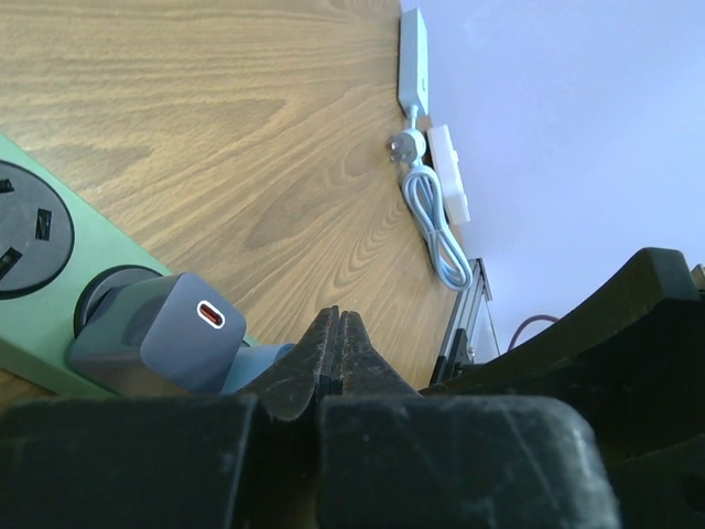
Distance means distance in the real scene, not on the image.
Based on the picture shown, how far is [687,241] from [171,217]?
30.63 inches

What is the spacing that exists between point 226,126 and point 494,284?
0.684 metres

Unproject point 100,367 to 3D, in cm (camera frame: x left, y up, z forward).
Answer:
(6.9, -2.6, 11.6)

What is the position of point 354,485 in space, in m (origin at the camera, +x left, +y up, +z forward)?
(0.000, -0.015, 0.030)

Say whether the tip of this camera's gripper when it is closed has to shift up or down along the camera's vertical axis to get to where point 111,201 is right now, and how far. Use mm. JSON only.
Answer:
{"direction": "up", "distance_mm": 45}

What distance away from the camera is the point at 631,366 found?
0.425 feet

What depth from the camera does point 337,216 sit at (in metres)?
0.350

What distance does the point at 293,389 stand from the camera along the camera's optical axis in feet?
0.264

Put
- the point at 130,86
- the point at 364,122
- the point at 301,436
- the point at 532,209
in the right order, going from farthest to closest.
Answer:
1. the point at 532,209
2. the point at 364,122
3. the point at 130,86
4. the point at 301,436

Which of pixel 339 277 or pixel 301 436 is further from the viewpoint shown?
pixel 339 277

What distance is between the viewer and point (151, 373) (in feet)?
0.363

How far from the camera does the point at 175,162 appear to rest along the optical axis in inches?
8.20

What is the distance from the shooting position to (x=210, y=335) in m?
0.128

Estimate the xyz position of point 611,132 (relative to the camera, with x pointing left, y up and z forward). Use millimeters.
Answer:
(-385, 207, 641)

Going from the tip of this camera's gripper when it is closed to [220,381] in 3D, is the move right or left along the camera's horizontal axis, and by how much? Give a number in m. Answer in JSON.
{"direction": "left", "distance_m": 0.034}

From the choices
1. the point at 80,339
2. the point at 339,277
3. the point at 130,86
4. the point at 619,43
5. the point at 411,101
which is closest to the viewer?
the point at 80,339

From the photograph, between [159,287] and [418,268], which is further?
[418,268]

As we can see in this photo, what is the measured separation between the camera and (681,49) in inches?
22.38

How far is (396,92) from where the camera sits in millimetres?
547

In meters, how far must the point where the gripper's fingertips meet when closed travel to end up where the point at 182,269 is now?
0.094

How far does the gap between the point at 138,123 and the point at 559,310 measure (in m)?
0.800

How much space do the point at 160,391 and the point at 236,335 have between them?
0.092 feet

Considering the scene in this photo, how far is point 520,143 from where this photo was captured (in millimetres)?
690

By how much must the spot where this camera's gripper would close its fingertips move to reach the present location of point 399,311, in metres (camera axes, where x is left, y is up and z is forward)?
(-0.050, -0.025, 0.291)

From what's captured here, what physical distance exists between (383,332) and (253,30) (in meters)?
0.262

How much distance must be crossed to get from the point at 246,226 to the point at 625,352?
0.194 metres

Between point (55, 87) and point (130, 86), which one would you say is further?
point (130, 86)
